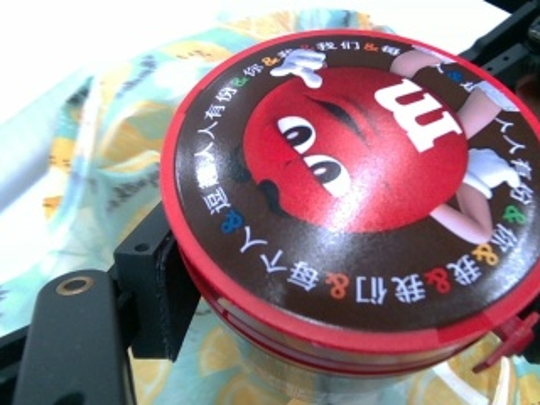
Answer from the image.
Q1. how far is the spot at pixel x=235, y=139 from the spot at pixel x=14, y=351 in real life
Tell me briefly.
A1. Straight line: 5.6 centimetres.

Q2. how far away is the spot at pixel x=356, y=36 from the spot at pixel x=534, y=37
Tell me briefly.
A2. Roughly 17.5 centimetres.

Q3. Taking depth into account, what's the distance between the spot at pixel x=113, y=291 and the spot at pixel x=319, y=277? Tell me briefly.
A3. Close to 4.1 centimetres.

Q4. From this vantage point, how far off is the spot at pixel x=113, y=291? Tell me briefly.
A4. Somewhere near 7.2 centimetres.

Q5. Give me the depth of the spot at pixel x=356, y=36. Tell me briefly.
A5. 8.7 centimetres, roughly.

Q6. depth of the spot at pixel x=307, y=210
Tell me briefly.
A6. That's 6.3 centimetres.

